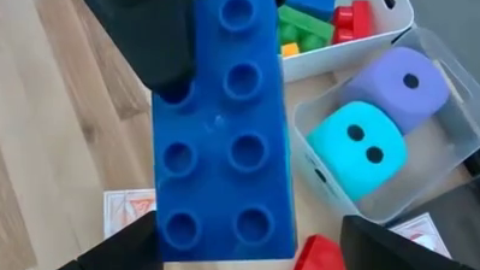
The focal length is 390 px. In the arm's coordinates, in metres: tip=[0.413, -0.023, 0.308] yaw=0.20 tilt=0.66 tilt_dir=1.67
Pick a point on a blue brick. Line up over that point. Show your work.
Blue brick: pixel (224, 124)
Where the gripper would land: (255, 228)
Offset right in the picture ≈ -0.011 m
Offset up in the picture ≈ 0.020 m
Picture right, in the arm's axes = (cos(yaw), sin(yaw)) = (cos(0.20), sin(0.20)) = (0.980, 0.199)
Picture up, in the arm's axes = (-sin(yaw), cos(yaw)) = (-0.199, 0.980)
Move = offset right × picture right + offset up × picture up = -0.011 × (0.980, 0.199) + 0.020 × (-0.199, 0.980) = (-0.015, 0.017) m
Goal = tip + move = (0.413, -0.023) + (-0.015, 0.017) = (0.398, -0.006) m
Distance to move = √((-0.015)² + 0.017²) = 0.023 m
Lined up to begin with (within 0.02 m)? 0.023 ≥ 0.02, so no
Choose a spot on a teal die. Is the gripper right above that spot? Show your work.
Teal die: pixel (356, 148)
Where the gripper would land: (255, 228)
Offset right in the picture ≈ 0.139 m
Offset up in the picture ≈ 0.108 m
Picture right, in the arm's axes = (cos(yaw), sin(yaw)) = (cos(0.20), sin(0.20)) = (0.980, 0.199)
Picture up, in the arm's axes = (-sin(yaw), cos(yaw)) = (-0.199, 0.980)
Move = offset right × picture right + offset up × picture up = 0.139 × (0.980, 0.199) + 0.108 × (-0.199, 0.980) = (0.115, 0.134) m
Goal = tip + move = (0.413, -0.023) + (0.115, 0.134) = (0.528, 0.111) m
Distance to move = √(0.115² + 0.134²) = 0.177 m
Lined up (within 0.02 m)? 0.177 ≥ 0.02, so no
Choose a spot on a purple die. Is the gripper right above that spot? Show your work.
Purple die: pixel (398, 82)
Where the gripper would land: (255, 228)
Offset right in the picture ≈ 0.189 m
Offset up in the picture ≈ 0.179 m
Picture right, in the arm's axes = (cos(yaw), sin(yaw)) = (cos(0.20), sin(0.20)) = (0.980, 0.199)
Picture up, in the arm's axes = (-sin(yaw), cos(yaw)) = (-0.199, 0.980)
Move = offset right × picture right + offset up × picture up = 0.189 × (0.980, 0.199) + 0.179 × (-0.199, 0.980) = (0.150, 0.213) m
Goal = tip + move = (0.413, -0.023) + (0.150, 0.213) = (0.563, 0.190) m
Distance to move = √(0.150² + 0.213²) = 0.261 m
Lined up (within 0.02 m)? 0.261 ≥ 0.02, so no
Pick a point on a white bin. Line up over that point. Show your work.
White bin: pixel (326, 4)
Where the gripper would land: (255, 228)
Offset right in the picture ≈ 0.139 m
Offset up in the picture ≈ 0.305 m
Picture right, in the arm's axes = (cos(yaw), sin(yaw)) = (cos(0.20), sin(0.20)) = (0.980, 0.199)
Picture up, in the arm's axes = (-sin(yaw), cos(yaw)) = (-0.199, 0.980)
Move = offset right × picture right + offset up × picture up = 0.139 × (0.980, 0.199) + 0.305 × (-0.199, 0.980) = (0.076, 0.327) m
Goal = tip + move = (0.413, -0.023) + (0.076, 0.327) = (0.489, 0.304) m
Distance to move = √(0.076² + 0.327²) = 0.336 m
Lined up to begin with (within 0.02 m)? 0.336 ≥ 0.02, so no
